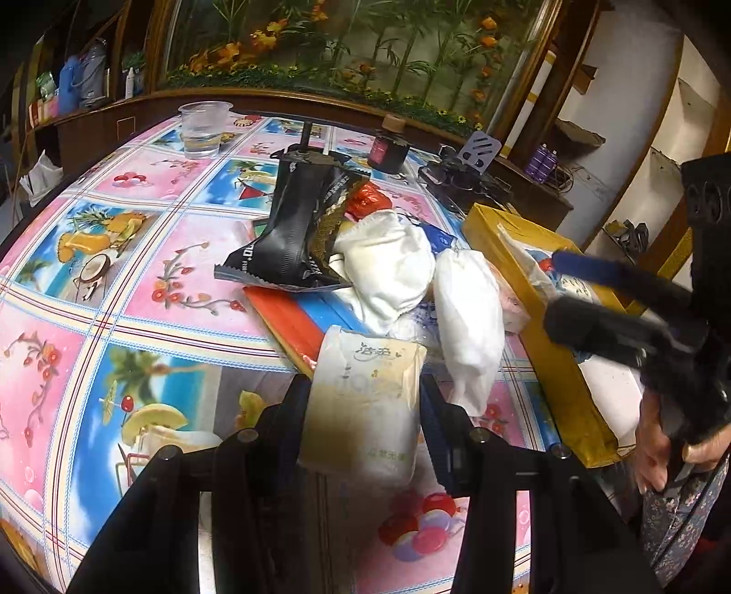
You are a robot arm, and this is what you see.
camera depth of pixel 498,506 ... 48 mm
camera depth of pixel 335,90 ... 1004 mm
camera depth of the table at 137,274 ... 157 mm
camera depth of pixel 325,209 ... 187 mm
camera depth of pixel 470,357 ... 145 mm
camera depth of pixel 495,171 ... 1263 mm
